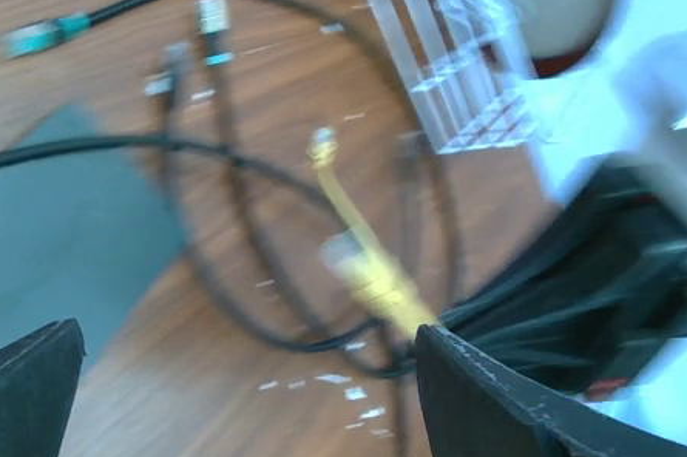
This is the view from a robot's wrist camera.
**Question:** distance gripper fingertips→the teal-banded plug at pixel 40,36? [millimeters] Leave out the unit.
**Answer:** 247

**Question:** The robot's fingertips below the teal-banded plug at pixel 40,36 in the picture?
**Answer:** yes

